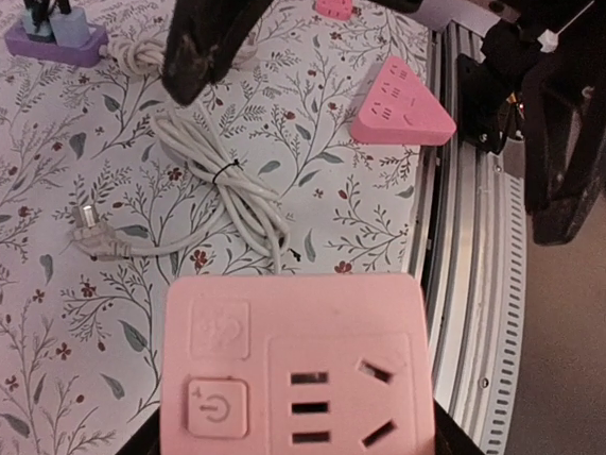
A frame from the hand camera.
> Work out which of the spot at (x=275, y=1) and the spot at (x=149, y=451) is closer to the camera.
the spot at (x=149, y=451)
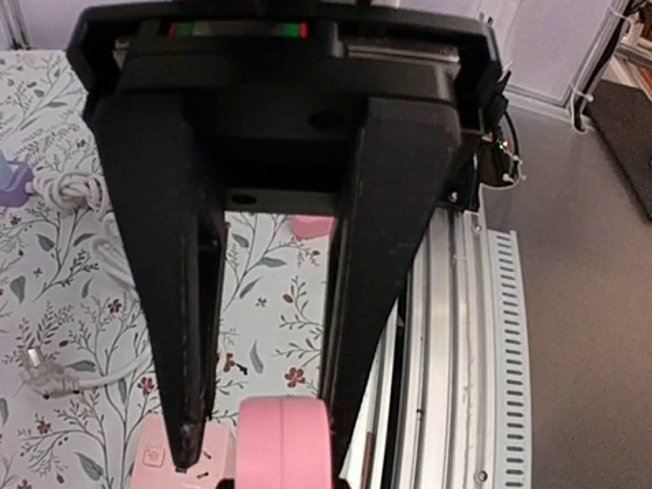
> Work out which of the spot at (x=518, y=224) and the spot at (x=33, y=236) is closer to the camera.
the spot at (x=33, y=236)
